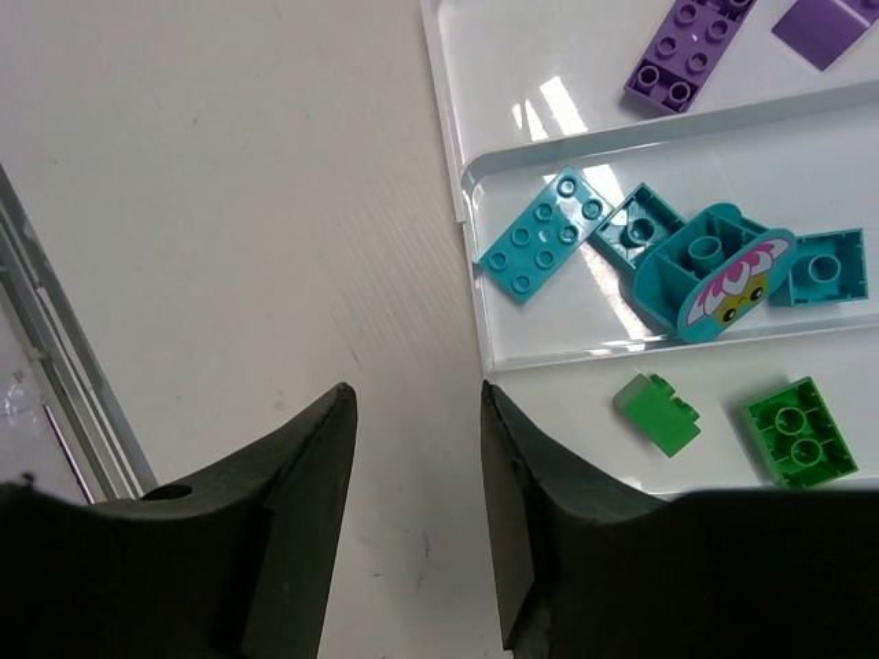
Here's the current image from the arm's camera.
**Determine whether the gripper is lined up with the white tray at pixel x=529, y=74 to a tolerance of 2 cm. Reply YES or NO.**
NO

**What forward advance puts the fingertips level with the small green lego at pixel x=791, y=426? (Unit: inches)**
1.8 in

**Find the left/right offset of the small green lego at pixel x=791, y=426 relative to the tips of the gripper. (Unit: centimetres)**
right by 17.2 cm

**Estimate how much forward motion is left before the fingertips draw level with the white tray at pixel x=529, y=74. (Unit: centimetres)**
20.2 cm

